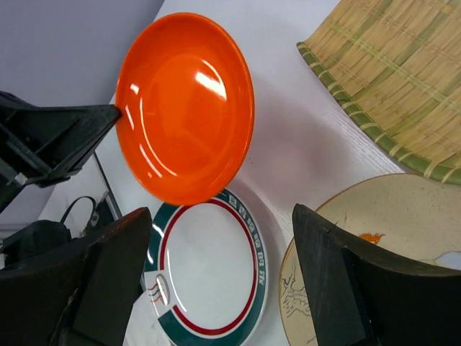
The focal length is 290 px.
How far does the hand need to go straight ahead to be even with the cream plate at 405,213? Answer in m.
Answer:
0.035
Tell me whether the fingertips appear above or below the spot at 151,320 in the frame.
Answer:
Above.
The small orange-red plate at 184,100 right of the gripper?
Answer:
No.
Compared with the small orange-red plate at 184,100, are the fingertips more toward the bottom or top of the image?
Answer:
Bottom.
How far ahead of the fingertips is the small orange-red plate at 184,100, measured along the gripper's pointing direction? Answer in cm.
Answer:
11.3
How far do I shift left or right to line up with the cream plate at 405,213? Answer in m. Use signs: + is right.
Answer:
0.139
